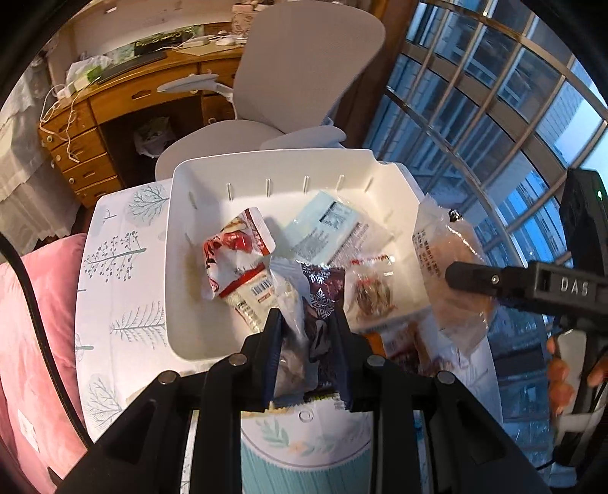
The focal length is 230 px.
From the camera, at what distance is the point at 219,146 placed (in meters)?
0.668

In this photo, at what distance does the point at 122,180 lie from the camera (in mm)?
884

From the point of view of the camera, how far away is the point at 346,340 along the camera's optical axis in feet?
0.300

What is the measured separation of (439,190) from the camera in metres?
1.469

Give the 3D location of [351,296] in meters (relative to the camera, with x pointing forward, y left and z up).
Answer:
(0.267, -0.056, -0.045)

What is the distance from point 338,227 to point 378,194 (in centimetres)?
11.8

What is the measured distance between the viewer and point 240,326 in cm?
26.2

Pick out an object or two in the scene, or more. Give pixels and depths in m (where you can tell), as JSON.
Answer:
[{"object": "red-and-white packet", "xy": [236, 262], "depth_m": 0.260}, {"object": "wooden desk", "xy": [113, 110]}, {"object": "white plastic bin", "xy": [182, 266], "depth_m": 0.237}, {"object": "pale blue packet", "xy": [326, 227], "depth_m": 0.311}, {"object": "barred window", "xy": [494, 125]}, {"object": "grey office chair", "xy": [300, 79], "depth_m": 0.509}]

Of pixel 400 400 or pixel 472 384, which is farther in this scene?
pixel 472 384

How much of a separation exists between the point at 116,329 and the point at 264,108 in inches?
28.48

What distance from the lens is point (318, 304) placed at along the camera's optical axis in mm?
120

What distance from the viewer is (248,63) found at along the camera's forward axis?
0.557 m

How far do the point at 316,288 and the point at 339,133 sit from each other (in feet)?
1.506

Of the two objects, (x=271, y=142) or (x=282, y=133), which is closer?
(x=271, y=142)

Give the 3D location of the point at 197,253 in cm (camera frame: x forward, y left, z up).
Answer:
(28.6, 13.8, 0.6)

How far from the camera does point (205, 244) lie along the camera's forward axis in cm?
24.3

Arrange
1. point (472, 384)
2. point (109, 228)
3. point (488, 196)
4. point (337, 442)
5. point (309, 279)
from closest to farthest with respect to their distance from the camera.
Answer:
1. point (309, 279)
2. point (337, 442)
3. point (472, 384)
4. point (109, 228)
5. point (488, 196)

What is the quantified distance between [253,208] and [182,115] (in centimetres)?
124.9
